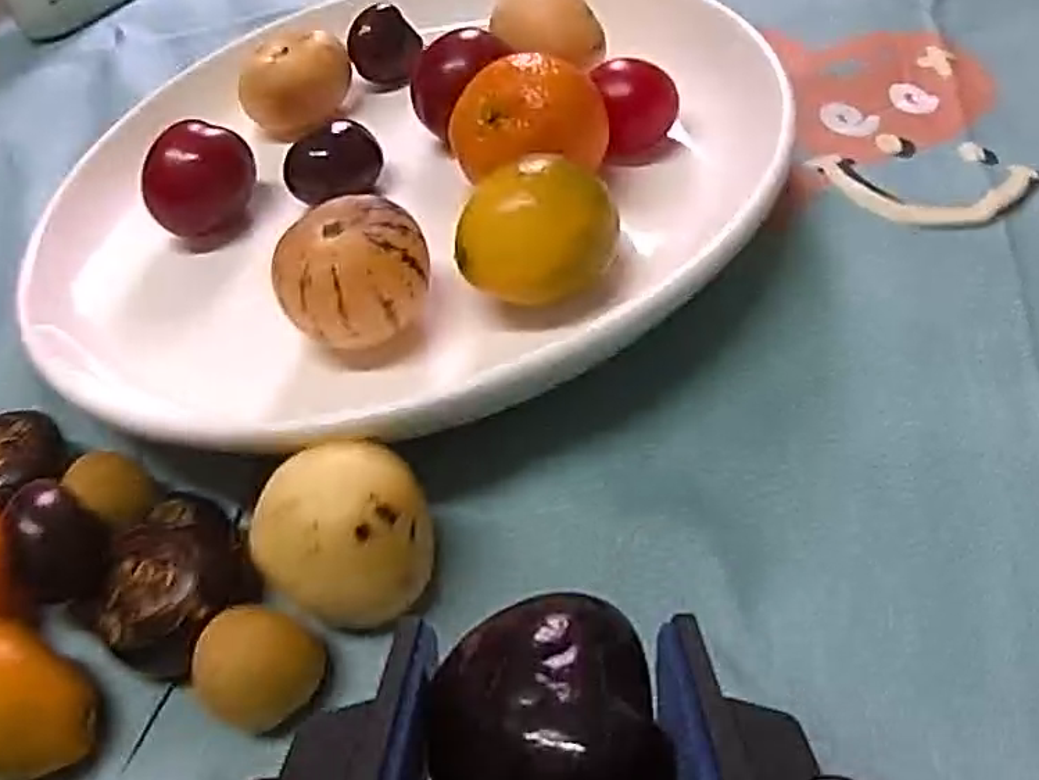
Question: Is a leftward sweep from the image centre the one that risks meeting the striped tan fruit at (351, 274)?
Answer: yes

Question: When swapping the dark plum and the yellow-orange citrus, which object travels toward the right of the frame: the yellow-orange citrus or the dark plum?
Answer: the dark plum

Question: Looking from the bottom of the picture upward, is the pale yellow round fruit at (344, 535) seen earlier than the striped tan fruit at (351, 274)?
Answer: yes

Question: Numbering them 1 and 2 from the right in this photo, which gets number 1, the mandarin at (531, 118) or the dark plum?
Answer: the mandarin

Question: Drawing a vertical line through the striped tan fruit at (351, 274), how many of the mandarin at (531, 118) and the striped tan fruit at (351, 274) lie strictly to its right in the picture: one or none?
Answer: one

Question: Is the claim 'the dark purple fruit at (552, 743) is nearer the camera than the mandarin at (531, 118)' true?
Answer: yes

